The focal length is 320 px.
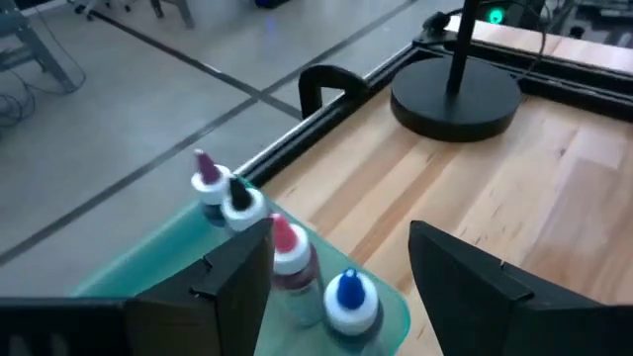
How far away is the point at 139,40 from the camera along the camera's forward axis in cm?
283.2

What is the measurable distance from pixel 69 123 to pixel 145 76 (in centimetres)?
60.6

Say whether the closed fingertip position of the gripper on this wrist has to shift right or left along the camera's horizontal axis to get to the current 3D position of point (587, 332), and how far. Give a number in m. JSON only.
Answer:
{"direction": "right", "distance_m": 0.026}

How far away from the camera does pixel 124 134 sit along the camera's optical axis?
187.4cm

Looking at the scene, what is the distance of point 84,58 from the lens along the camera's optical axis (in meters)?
2.664

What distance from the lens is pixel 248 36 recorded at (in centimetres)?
266.3

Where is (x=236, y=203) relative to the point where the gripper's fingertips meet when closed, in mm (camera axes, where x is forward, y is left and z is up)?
(93, 62, 5)

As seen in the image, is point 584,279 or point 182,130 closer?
point 584,279

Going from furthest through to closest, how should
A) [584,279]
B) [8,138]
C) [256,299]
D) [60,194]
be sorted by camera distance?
1. [8,138]
2. [60,194]
3. [584,279]
4. [256,299]

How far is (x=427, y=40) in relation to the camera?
49.6 centimetres

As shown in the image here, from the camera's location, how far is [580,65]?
417mm

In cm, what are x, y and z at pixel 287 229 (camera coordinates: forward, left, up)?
(17.5, 1.7, -2.7)

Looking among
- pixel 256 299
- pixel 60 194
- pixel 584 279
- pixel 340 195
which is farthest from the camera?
pixel 60 194

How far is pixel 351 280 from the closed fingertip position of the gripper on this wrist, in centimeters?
4.7

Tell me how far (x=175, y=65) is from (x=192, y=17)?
0.965 meters

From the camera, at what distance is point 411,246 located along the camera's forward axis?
0.332 feet

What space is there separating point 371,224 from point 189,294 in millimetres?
257

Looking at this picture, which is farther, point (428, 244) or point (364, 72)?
point (364, 72)

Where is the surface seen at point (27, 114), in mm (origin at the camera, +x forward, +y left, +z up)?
(2144, 1974, 450)

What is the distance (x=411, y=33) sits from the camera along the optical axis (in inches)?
95.35

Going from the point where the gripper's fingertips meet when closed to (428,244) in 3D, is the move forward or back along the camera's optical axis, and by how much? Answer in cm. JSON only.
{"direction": "back", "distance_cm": 2.1}

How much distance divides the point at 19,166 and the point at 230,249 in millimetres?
2360

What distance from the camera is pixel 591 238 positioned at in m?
0.271

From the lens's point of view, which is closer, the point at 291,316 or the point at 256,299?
the point at 256,299

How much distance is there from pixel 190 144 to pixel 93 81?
1294 mm

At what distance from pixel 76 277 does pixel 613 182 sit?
1602 millimetres

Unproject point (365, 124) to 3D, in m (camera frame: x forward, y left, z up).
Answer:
(0.408, -0.059, 0.072)
